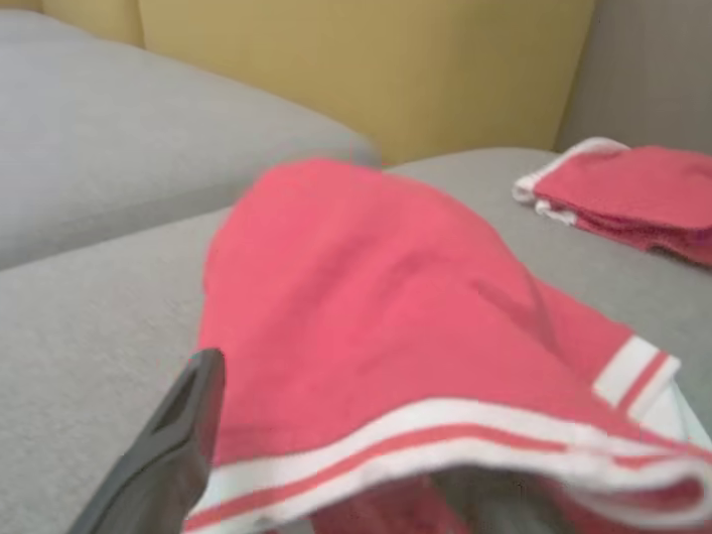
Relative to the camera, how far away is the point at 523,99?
73.1 centimetres

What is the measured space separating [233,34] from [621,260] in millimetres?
910

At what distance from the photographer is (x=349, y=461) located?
9.5 cm

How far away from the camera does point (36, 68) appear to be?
0.863m

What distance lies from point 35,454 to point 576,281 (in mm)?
289

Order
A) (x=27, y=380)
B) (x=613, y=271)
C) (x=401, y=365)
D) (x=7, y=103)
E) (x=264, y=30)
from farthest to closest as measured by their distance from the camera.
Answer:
(x=264, y=30), (x=7, y=103), (x=613, y=271), (x=27, y=380), (x=401, y=365)

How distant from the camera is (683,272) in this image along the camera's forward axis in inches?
12.87

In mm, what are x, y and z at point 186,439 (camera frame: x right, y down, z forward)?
(-27, 28, 75)

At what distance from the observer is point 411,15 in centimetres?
66.6

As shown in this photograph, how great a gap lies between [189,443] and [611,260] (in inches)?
12.63

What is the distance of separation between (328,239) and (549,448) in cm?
9.0

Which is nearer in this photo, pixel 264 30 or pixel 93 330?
pixel 93 330

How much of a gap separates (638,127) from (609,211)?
20.56 inches

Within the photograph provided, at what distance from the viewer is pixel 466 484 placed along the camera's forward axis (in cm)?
8.0

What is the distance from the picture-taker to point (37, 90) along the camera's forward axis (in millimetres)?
721

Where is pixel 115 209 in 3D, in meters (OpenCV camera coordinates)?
(-0.234, -0.057, 0.471)

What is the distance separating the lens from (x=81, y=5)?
1717 millimetres

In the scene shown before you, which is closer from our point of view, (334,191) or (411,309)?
(411,309)

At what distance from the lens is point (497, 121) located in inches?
28.42

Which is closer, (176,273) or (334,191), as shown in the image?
(334,191)

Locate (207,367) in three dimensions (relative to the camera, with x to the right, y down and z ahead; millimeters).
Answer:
(-29, 19, 92)

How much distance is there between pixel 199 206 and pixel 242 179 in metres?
0.058

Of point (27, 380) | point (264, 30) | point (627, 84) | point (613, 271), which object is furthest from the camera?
point (264, 30)
